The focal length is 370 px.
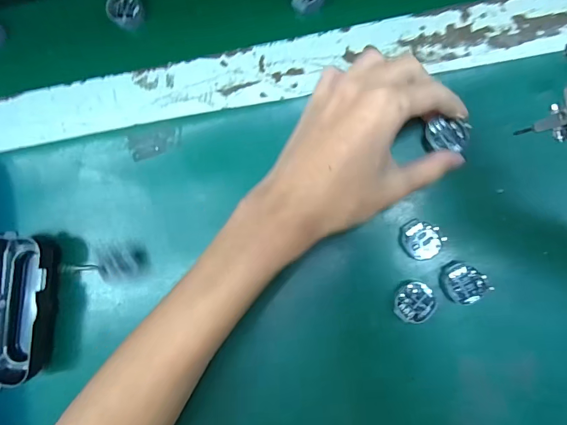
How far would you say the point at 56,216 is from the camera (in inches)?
12.23

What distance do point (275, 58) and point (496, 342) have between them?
26.3cm

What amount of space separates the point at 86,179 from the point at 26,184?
55mm

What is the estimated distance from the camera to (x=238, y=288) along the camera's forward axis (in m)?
0.211

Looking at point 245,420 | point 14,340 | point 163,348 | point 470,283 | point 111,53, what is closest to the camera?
point 163,348

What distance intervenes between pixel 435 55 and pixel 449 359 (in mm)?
218

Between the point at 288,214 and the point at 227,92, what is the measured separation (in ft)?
0.449

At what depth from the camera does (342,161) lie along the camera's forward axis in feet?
0.665

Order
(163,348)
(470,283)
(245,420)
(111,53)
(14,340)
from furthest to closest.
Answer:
1. (111,53)
2. (14,340)
3. (245,420)
4. (470,283)
5. (163,348)

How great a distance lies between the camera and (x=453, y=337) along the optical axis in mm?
253

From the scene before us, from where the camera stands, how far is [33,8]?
522 millimetres

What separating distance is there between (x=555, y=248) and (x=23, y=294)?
1.349 feet

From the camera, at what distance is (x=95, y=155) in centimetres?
30.3

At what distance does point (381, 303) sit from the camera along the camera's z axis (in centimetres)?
26.1

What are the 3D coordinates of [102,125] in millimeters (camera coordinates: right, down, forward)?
(-149, -73, 310)

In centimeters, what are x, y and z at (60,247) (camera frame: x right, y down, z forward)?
(-17.8, 2.8, 30.2)

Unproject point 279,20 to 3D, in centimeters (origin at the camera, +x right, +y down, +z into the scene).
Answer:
(-0.5, -29.8, 56.7)

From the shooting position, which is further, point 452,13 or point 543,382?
point 452,13

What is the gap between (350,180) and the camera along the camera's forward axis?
20.6 centimetres

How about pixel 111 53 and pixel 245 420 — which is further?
pixel 111 53

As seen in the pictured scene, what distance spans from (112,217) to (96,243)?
0.025 meters

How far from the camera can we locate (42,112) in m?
0.321
